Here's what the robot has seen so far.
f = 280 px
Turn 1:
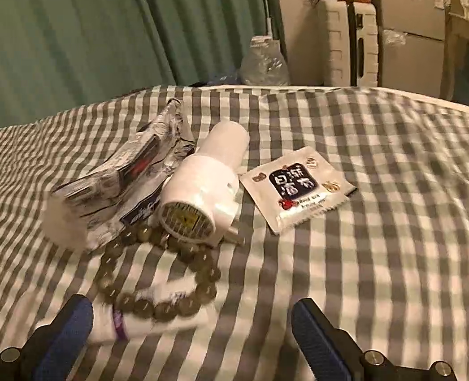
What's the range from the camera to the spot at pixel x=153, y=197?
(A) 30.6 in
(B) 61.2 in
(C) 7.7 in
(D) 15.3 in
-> (C) 7.7 in
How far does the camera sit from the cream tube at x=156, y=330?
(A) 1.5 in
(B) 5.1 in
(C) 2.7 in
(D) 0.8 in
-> (B) 5.1 in
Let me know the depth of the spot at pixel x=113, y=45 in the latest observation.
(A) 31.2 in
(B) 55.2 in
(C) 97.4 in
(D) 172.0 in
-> (B) 55.2 in
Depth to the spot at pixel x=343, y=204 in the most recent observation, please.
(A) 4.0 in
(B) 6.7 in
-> (B) 6.7 in
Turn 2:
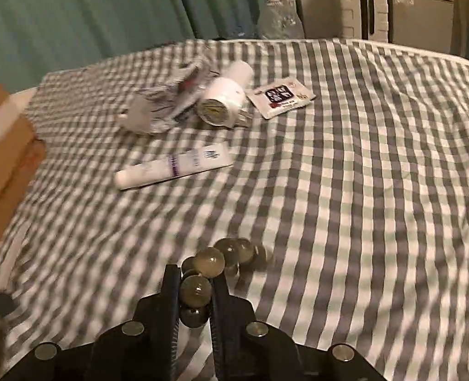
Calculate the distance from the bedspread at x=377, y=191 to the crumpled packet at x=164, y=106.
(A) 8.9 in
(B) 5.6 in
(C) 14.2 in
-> (A) 8.9 in
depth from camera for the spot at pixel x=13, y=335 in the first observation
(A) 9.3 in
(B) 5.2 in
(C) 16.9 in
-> (B) 5.2 in
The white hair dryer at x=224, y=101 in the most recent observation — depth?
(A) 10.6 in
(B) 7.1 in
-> (A) 10.6 in
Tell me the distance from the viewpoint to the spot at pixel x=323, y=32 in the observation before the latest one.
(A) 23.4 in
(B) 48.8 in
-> (B) 48.8 in
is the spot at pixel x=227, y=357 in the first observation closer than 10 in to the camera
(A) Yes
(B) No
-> (A) Yes
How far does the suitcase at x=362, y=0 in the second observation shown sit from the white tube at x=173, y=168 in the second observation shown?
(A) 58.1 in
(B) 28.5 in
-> (A) 58.1 in
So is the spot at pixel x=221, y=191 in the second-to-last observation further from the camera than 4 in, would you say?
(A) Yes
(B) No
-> (A) Yes
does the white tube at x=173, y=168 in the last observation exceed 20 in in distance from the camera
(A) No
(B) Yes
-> (A) No
